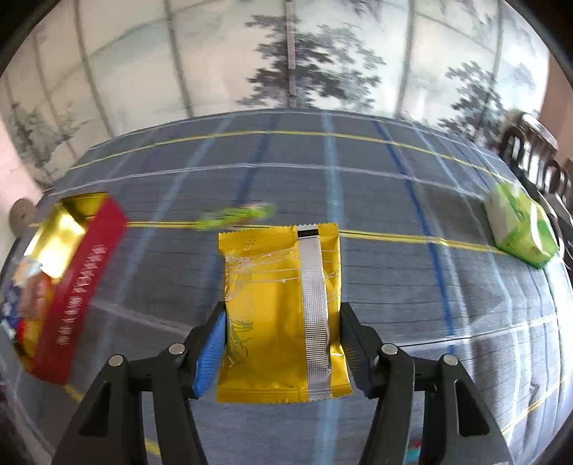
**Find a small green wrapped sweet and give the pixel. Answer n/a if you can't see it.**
(x=236, y=214)

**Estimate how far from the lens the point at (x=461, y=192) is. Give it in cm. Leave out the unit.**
24.3

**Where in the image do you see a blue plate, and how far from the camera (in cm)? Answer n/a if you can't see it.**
n/a

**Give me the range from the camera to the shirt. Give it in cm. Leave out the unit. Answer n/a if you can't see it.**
n/a

